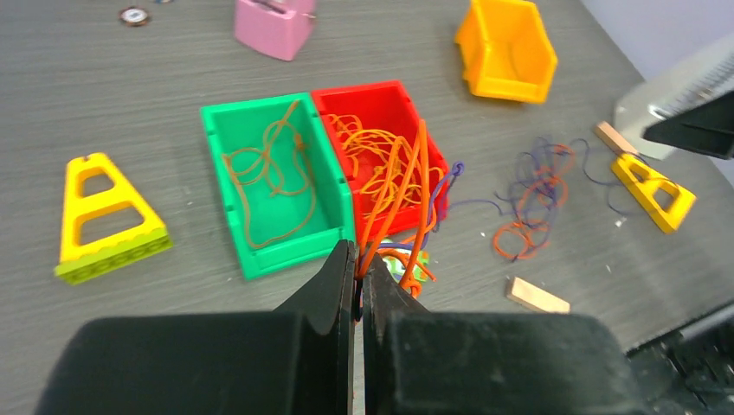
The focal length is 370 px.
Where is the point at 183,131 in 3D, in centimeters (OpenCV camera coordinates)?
(-22.8, -9.5, 46.3)

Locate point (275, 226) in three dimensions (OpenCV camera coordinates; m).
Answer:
(-0.105, 0.021, 0.430)

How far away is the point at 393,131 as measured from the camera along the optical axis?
0.500 m

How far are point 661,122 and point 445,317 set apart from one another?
48.0cm

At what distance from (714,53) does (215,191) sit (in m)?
0.701

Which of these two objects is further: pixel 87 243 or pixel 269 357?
pixel 87 243

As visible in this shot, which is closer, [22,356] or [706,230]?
[22,356]

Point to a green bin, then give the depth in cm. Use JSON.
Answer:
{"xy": [294, 251], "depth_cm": 38.3}

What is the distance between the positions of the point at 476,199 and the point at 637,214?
0.271m

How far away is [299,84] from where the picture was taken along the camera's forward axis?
21.23 inches

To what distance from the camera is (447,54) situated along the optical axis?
0.640 metres

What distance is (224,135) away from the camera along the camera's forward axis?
422 millimetres

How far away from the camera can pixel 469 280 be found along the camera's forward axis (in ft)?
1.496

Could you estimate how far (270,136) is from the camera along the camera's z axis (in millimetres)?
451

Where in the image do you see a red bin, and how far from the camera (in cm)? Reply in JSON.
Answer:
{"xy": [363, 89], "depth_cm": 45.3}

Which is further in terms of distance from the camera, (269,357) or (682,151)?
(682,151)

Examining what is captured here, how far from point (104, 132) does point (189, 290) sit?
0.735ft

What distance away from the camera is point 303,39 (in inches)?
22.43

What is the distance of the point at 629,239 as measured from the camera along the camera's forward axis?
0.542m
